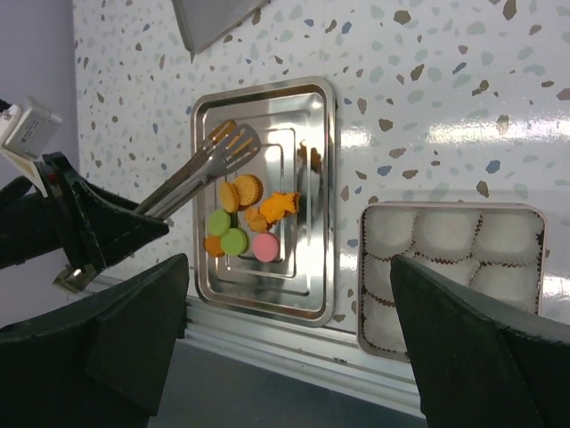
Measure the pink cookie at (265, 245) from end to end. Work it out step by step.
Physical span ≈ 4.3 cm
Edge pixels: (265, 233), (265, 261)
Span in pixels = 261 − 233 = 28 px
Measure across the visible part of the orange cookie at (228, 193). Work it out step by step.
Physical span ≈ 4.8 cm
Edge pixels: (227, 182), (231, 213)
Span in pixels = √((231 − 227)² + (213 − 182)²) = 31 px
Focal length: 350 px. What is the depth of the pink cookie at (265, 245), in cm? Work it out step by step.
Distance from the camera = focal length × physical span ÷ span in pixels = 350 × 4.3 ÷ 28 = 53.8 cm
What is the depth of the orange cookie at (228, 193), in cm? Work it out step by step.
Distance from the camera = focal length × physical span ÷ span in pixels = 350 × 4.8 ÷ 31 = 54.2 cm
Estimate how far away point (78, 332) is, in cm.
7.3
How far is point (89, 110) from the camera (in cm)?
74.0
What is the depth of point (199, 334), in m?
0.619
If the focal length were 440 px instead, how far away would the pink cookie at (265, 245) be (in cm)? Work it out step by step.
Distance from the camera = focal length × physical span ÷ span in pixels = 440 × 4.3 ÷ 28 = 67.6 cm
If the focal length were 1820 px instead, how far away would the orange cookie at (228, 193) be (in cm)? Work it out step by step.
Distance from the camera = focal length × physical span ÷ span in pixels = 1820 × 4.8 ÷ 31 = 281.8 cm
